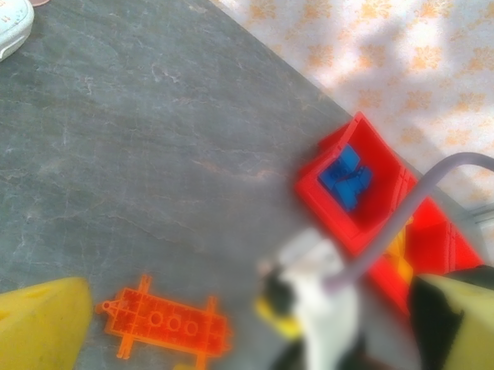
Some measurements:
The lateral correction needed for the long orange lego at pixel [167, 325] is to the left.
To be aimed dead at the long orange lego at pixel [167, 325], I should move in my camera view down.
